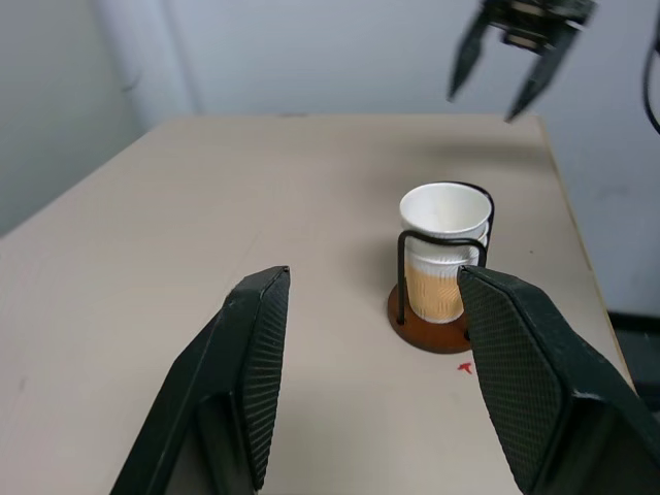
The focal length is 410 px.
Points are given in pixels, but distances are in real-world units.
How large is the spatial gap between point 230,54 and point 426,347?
835mm

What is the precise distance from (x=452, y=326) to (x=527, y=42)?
25.8 cm

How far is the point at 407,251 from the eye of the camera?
1.119ft

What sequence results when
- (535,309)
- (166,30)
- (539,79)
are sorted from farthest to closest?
(166,30)
(539,79)
(535,309)

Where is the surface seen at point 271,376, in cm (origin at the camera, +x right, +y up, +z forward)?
(-1.1, -2.5, 7.8)

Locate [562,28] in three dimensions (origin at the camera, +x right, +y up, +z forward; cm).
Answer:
(18.6, 17.7, 32.1)

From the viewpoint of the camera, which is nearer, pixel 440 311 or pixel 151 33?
pixel 440 311

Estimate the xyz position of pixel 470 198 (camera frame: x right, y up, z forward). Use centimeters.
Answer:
(12.2, 4.4, 35.2)

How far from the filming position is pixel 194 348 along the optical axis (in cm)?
6.8

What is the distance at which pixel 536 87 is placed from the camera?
327 mm

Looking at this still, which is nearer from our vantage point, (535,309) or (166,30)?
(535,309)

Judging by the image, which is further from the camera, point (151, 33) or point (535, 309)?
point (151, 33)

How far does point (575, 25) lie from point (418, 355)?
312 mm

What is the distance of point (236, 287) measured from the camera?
8.2 centimetres

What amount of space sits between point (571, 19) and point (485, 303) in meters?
0.343

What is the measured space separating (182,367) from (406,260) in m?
0.296

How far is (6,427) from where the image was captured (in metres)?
0.373

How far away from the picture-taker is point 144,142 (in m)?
0.908

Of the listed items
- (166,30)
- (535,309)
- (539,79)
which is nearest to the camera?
(535,309)

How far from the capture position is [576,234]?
48.0 cm

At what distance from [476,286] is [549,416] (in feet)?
0.110

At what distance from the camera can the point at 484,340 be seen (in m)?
0.088

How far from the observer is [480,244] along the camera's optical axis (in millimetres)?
320
